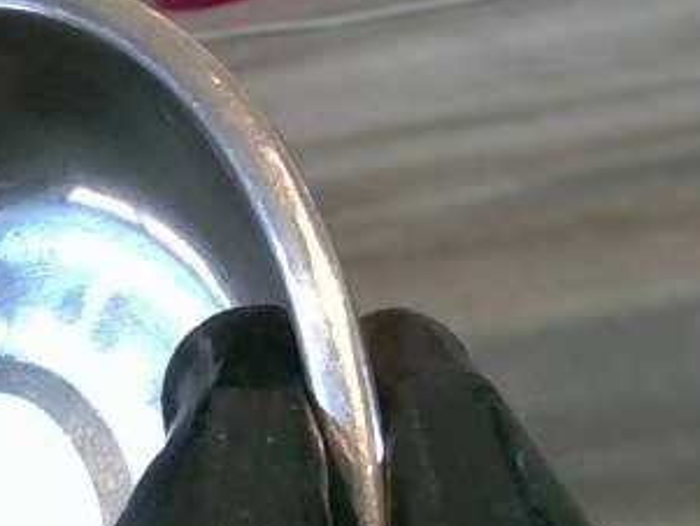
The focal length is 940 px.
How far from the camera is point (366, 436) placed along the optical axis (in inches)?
2.93

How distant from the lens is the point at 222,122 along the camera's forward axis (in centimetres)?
9.2

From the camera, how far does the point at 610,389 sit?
19.9 centimetres

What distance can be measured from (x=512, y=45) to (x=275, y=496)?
306mm

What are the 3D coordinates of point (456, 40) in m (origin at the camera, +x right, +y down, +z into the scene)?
(0.039, -0.083, 0.362)

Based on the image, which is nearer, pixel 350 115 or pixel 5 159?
pixel 5 159

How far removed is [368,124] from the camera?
1.054 ft

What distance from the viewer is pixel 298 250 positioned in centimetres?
8.2

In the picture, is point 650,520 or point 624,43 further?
point 624,43

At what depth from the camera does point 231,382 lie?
0.078 m

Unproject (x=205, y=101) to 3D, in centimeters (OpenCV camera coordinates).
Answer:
(-1.5, -1.6, 9.4)

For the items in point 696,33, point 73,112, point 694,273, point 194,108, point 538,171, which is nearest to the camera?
point 194,108

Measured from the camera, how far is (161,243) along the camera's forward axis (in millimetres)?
133

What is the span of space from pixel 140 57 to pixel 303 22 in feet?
1.082

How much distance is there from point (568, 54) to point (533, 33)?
25 millimetres

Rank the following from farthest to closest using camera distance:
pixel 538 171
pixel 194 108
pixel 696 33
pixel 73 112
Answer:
pixel 696 33 > pixel 538 171 > pixel 73 112 > pixel 194 108

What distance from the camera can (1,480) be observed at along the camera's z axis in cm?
13.4

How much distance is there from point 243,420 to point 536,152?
224mm

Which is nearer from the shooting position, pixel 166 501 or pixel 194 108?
pixel 166 501

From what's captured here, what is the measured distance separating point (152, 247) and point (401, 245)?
13.1cm

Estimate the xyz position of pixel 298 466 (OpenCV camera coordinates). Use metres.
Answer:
(-0.004, 0.015, 0.068)

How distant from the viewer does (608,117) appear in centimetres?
29.2

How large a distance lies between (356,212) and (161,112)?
6.67 inches
